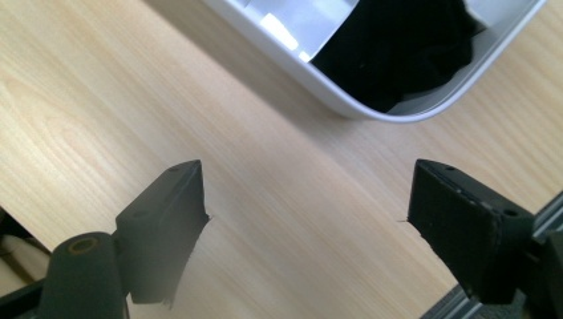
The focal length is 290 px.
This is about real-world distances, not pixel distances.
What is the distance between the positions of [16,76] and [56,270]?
0.219 m

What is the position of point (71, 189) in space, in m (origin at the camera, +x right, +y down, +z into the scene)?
(-0.154, 0.021, 0.210)

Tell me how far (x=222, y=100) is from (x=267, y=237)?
0.342 feet

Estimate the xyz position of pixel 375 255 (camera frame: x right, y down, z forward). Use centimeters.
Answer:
(7.1, 7.1, 21.4)

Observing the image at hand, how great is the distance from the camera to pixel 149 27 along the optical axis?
0.197m

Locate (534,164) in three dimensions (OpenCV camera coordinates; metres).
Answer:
(0.186, 0.003, 0.209)

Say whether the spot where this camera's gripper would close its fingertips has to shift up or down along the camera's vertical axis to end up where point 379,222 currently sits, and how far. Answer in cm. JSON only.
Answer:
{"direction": "down", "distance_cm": 3.8}

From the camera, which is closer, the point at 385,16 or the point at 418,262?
the point at 385,16

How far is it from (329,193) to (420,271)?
0.092 m

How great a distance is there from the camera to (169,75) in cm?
20.1

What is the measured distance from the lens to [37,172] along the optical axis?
209 millimetres

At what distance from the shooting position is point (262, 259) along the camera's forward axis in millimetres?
215

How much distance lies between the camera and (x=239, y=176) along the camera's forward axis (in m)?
0.208

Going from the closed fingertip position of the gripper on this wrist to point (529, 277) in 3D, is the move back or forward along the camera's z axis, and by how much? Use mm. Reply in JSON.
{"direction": "back", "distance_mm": 50}

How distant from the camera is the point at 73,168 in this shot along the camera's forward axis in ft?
0.683

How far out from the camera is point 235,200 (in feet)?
0.690

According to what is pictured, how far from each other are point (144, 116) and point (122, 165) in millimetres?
39

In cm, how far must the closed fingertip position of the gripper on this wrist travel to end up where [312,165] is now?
9.6

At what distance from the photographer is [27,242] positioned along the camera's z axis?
13.27 inches

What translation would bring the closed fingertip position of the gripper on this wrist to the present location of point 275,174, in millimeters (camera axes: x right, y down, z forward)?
(-12, 2, 96)

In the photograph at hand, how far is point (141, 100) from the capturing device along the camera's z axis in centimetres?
20.3

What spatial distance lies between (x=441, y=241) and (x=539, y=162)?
0.629 ft

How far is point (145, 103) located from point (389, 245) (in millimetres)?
205
